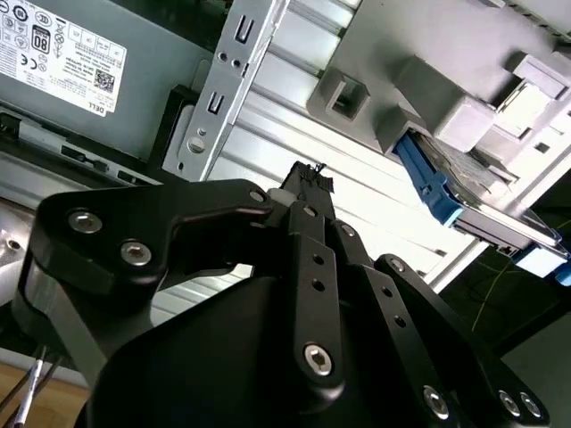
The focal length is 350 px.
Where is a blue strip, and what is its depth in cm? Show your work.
Location: (429, 183)
Endpoints: (415, 187), (442, 172)
Size in the image = √((442 − 415)² + (187 − 172)²) = 31 px
True size ≈ 2.2 cm
Distance from the camera = focal length × true size / size in the image = 350 × 2.2 / 31 = 24.8 cm
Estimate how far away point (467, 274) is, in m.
1.506
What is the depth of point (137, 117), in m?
0.200
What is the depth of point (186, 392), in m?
0.056
